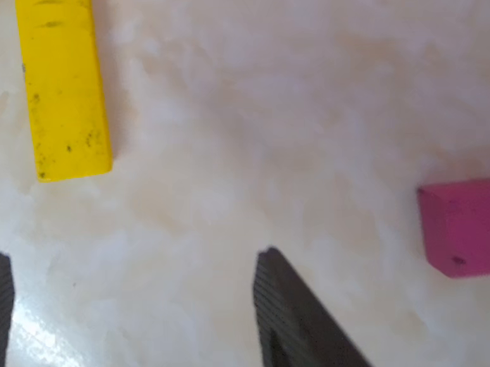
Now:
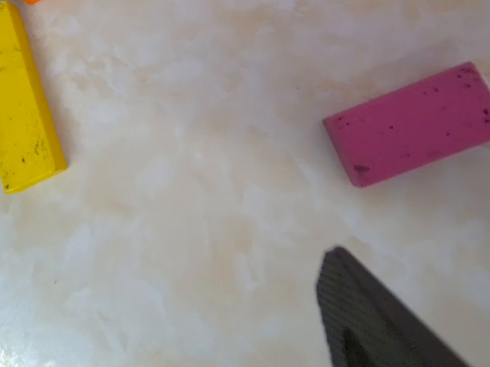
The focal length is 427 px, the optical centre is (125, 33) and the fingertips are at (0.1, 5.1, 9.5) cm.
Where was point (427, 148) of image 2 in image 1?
out of view
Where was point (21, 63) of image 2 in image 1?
[85, 23]
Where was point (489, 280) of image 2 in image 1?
out of view
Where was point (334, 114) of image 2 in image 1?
[432, 184]
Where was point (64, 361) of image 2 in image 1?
[69, 366]
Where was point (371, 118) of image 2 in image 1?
[483, 209]
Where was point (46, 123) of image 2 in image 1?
[103, 108]
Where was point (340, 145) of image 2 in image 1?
[434, 224]
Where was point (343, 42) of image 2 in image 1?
[462, 108]
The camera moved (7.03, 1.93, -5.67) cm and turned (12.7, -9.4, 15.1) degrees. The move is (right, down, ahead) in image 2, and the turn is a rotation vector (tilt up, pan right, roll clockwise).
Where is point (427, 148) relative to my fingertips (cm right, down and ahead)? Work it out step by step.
Same point in image 1: out of view, so can't triangulate
Depth ≈ 17.1 cm
Right of the camera ≈ 12.1 cm
Down from the camera ≈ 4.3 cm
From the fingertips = (right, down, depth) − fingertips = (12.1, 4.3, 17.1) − (0.1, 5.1, 9.5) = (12.0, -0.8, 7.6) cm
Between the fingers? no
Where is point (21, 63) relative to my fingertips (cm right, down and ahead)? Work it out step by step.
Same point in image 1: (85, 23)
Lens distortion: small
With the camera's turn undone = (85, 23) rotated by (-12.7, 9.4, -15.1) degrees = (166, 120)
Shift in x = 166 − 21 = 145 px
Pixels from centre = 166 − 125 = 41 px
Depth = (focal length × move right − pixels from centre × move ahead) / shift = (427 × 7.03 − 41 × (-5.67)) / 145 = (3001.81 − (-232.47)) / 145 = 3234.28 / 145 = 22.3 cm
Right of the camera = (x − centre x) × depth / focal length = (21 − 125) × 22.3 / 427 = -5.4 cm
Down from the camera = (y − centre y) × depth / focal length = (63 − 33) × 22.3 / 427 = 1.6 cm
From the fingertips = (right, down, depth) − fingertips = (-5.4, 1.6, 22.3) − (0.1, 5.1, 9.5) = (-5.5, -3.5, 12.8) cm
Between the fingers? no
